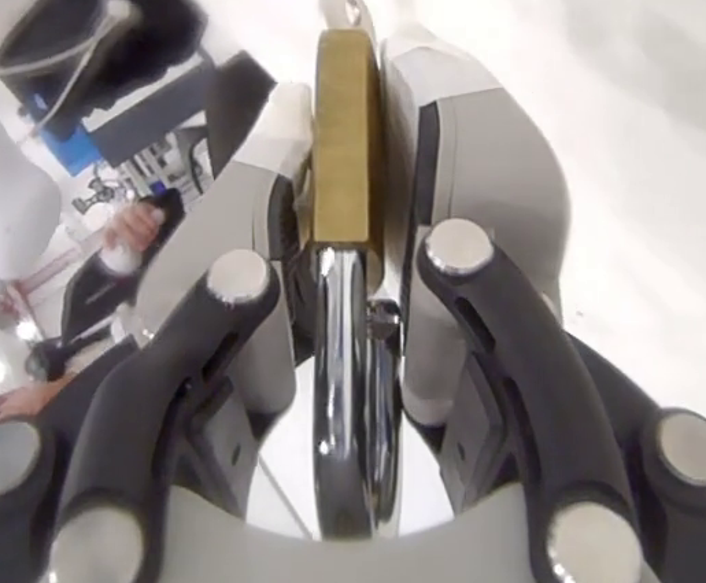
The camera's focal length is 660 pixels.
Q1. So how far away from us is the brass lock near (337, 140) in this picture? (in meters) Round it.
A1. 0.09 meters

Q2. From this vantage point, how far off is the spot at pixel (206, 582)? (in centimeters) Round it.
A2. 6 centimeters

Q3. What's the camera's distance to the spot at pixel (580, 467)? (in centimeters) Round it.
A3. 7 centimeters

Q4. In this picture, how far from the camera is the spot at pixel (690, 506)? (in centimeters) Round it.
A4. 7 centimeters

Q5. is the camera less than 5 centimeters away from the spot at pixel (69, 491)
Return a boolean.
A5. false

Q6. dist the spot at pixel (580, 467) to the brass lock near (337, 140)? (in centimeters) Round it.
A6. 5 centimeters

